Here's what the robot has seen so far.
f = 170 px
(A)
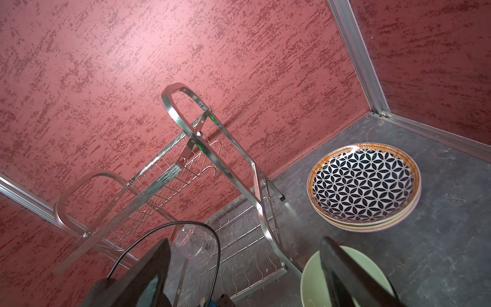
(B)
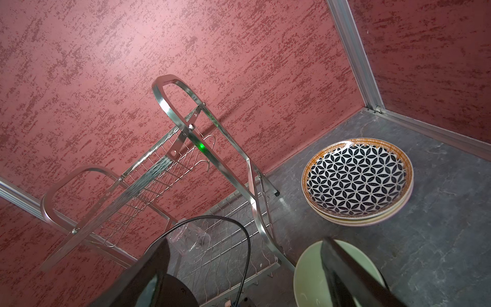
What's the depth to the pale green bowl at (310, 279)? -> Close to 27.4 centimeters.
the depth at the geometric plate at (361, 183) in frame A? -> 38.3 centimeters or so.
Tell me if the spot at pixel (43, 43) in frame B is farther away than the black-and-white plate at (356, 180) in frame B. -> Yep.
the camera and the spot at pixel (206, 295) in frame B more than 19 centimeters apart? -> Yep.
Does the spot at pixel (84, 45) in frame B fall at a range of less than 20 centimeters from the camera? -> Nope.
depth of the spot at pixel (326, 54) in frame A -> It's roughly 51.4 centimeters from the lens.
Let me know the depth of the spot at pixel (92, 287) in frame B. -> The spot at pixel (92, 287) in frame B sits about 69.4 centimeters away.
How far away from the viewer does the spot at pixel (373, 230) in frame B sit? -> Approximately 31.7 centimeters.
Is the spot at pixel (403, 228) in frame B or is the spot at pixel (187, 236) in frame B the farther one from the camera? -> The farther one is the spot at pixel (187, 236) in frame B.
